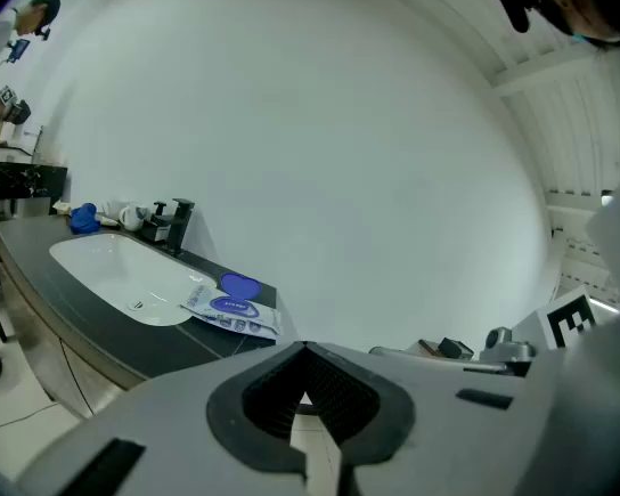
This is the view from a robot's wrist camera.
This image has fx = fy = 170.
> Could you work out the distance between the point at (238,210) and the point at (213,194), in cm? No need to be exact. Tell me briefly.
Going straight from the point at (238,210) to the point at (213,194) covers 11 cm.
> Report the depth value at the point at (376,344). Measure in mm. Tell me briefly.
The distance between the lens and the point at (376,344) is 743 mm.
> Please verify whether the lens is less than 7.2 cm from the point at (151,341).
no
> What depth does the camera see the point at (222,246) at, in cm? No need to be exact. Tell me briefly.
The camera sees the point at (222,246) at a depth of 57 cm.
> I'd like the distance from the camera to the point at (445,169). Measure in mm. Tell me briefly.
The range from the camera to the point at (445,169) is 644 mm.
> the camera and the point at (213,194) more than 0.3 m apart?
yes
